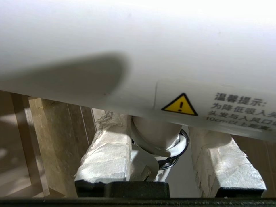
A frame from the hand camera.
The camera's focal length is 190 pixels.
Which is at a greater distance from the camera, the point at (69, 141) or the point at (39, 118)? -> point at (39, 118)
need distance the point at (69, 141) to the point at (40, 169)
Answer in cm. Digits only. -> 13.0
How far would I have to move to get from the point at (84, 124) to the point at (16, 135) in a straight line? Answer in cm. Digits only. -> 28.5
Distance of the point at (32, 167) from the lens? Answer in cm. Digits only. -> 66.5
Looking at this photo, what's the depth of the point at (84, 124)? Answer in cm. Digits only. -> 61.0
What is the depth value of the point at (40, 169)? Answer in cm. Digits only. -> 63.0
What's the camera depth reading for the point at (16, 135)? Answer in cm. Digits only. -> 68.9
